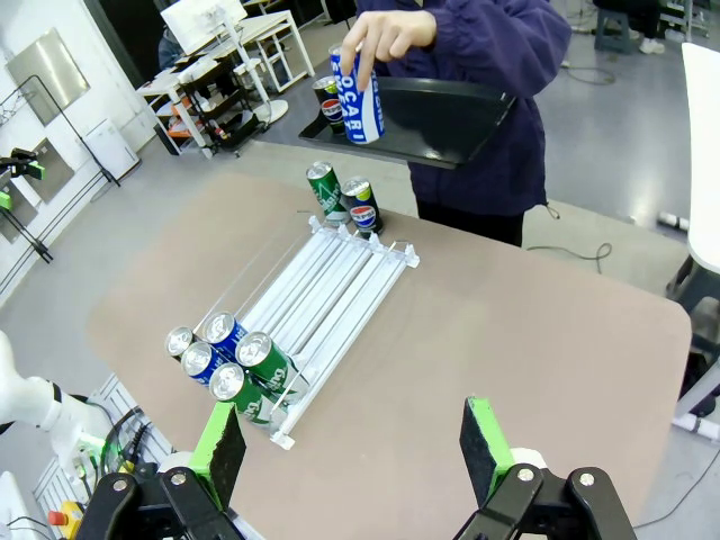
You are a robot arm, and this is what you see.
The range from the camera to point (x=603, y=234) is 1.50 m.
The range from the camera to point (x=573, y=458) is 0.42 m.
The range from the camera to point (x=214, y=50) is 2.55 m.
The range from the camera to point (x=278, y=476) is 0.59 m.
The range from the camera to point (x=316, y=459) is 0.58 m.
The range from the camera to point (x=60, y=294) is 2.67 m.
